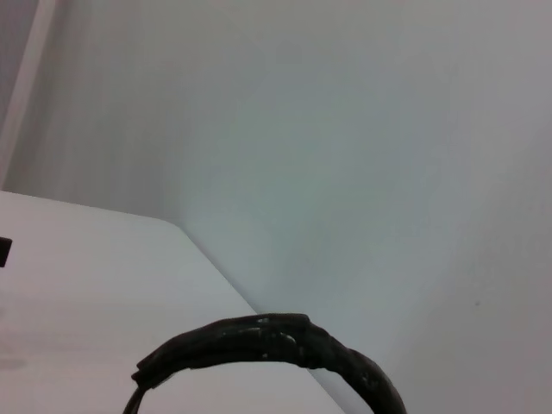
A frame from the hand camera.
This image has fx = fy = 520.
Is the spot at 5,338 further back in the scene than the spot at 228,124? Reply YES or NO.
NO
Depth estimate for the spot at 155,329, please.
I'd estimate 47.6 cm.
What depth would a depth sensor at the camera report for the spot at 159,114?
The spot at 159,114 sits about 84.6 cm away.
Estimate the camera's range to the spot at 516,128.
About 41.6 cm.
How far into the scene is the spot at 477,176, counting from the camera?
About 43.5 cm from the camera.
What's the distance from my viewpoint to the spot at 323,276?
It's roughly 54.7 cm from the lens.
